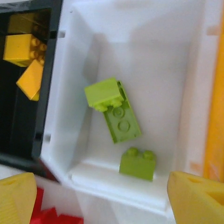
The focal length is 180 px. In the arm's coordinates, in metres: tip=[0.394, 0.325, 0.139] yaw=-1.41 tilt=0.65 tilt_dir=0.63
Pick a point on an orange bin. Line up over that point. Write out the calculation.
Orange bin: pixel (219, 93)
Going straight down, the gripper lands at: (130, 159)
Offset right in the picture ≈ 0.065 m
Offset up in the picture ≈ 0.047 m
Picture right, in the arm's axes = (cos(yaw), sin(yaw)) = (cos(-1.41), sin(-1.41)) = (0.160, -0.987)
Picture up, in the arm's axes = (-sin(yaw), cos(yaw)) = (0.987, 0.160)
Move = offset right × picture right + offset up × picture up = 0.065 × (0.160, -0.987) + 0.047 × (0.987, 0.160) = (0.057, -0.057) m
New position = tip + move = (0.394, 0.325) + (0.057, -0.057) = (0.451, 0.268) m
Length of the move = √(0.057² + (-0.057)²) = 0.081 m
Lined up already (within 0.02 m)? 0.081 ≥ 0.02, so no
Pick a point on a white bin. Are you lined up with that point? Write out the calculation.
White bin: pixel (161, 56)
Going straight down, the gripper lands at: (130, 159)
Offset right in the picture ≈ 0.033 m
Offset up in the picture ≈ 0.107 m
Picture right, in the arm's axes = (cos(yaw), sin(yaw)) = (cos(-1.41), sin(-1.41)) = (0.160, -0.987)
Picture up, in the arm's axes = (-sin(yaw), cos(yaw)) = (0.987, 0.160)
Move = offset right × picture right + offset up × picture up = 0.033 × (0.160, -0.987) + 0.107 × (0.987, 0.160) = (0.111, -0.015) m
New position = tip + move = (0.394, 0.325) + (0.111, -0.015) = (0.505, 0.310) m
Length of the move = √(0.111² + (-0.015)²) = 0.112 m
Lined up (within 0.02 m)? 0.112 ≥ 0.02, so no
